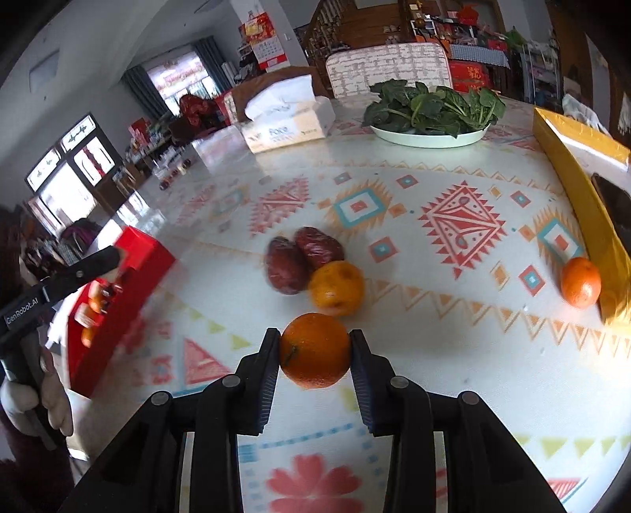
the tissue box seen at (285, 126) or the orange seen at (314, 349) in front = The orange.
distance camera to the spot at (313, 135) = 12.9 inches.
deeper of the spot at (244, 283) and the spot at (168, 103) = The spot at (168, 103).
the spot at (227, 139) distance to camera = 22.9 inches.
